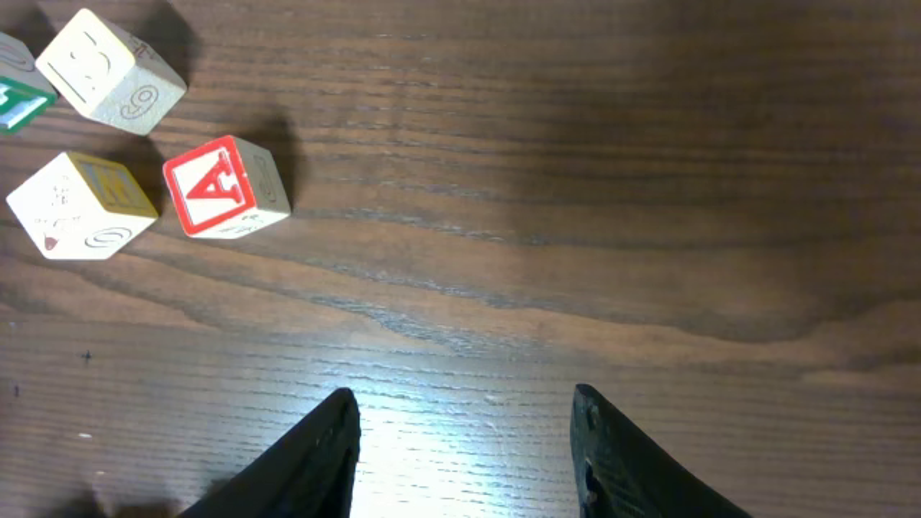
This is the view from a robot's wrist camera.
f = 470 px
1. If this photo were printed on thin paper and viewed through the back against a light, would the red-edged block at (222, 177) appear to the right or left of the green-edged block at (36, 100)?
left
2. Suppose a pointer is wrongly resting on the green-edged block at (36, 100) instead of the red-edged block at (222, 177). To fix it, should it slide right or left in the picture?
right
